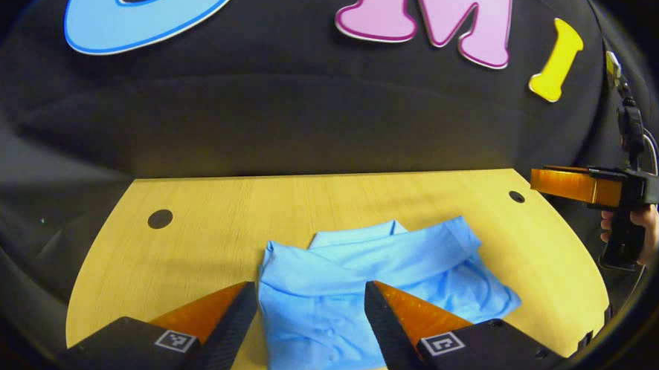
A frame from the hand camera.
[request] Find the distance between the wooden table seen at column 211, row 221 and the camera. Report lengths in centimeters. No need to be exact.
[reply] 38 cm
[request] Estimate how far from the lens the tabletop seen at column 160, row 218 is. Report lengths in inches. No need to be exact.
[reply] 14 in
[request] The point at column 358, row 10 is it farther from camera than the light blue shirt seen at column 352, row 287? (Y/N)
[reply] N
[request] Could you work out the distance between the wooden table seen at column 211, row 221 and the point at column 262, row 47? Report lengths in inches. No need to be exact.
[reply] 13 in
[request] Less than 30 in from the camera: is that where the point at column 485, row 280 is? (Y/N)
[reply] Y
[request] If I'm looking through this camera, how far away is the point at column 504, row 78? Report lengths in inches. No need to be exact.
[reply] 13 in
